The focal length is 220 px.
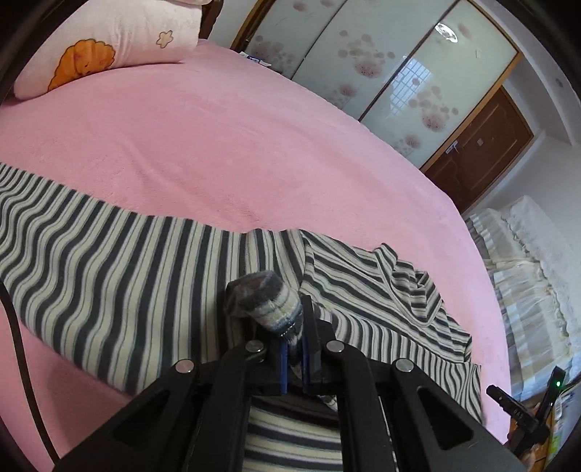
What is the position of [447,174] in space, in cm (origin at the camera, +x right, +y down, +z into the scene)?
(186.6, -85.6, 206.0)

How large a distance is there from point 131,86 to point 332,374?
470mm

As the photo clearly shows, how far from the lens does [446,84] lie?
3.598ft

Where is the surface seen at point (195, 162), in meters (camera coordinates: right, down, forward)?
(-0.097, -0.086, 0.204)

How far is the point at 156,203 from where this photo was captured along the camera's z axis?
15.3 centimetres

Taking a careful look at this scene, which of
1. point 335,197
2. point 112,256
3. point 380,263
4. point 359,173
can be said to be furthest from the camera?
point 359,173

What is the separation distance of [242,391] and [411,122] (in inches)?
79.44

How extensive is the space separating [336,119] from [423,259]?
0.676 metres

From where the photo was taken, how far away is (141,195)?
14.9 cm

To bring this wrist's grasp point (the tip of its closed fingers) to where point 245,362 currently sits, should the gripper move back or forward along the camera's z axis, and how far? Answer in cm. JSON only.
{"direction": "back", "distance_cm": 6.3}

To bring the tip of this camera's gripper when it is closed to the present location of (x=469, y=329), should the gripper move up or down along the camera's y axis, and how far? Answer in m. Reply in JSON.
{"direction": "down", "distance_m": 0.120}

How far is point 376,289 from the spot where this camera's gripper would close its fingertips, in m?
0.112

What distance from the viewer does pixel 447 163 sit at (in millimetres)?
1979

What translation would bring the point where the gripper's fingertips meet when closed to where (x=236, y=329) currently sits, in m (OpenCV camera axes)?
(-0.029, 0.011, -0.014)

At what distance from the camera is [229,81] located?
47.3 centimetres

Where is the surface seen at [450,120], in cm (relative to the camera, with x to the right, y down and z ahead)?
(134.1, -105.3, 127.8)

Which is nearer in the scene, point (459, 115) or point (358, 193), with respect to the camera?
point (358, 193)

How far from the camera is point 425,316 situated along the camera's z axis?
0.223 metres

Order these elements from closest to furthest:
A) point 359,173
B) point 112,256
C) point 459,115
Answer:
1. point 112,256
2. point 359,173
3. point 459,115

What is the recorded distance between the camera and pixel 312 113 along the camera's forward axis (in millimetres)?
629

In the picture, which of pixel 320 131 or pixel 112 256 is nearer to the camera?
pixel 112 256

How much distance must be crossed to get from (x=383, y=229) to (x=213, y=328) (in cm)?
28.3

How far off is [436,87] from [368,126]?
2.423 ft

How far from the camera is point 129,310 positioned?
10.0cm

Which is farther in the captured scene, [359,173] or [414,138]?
[414,138]

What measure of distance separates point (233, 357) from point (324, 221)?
0.200 metres

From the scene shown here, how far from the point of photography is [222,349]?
111mm
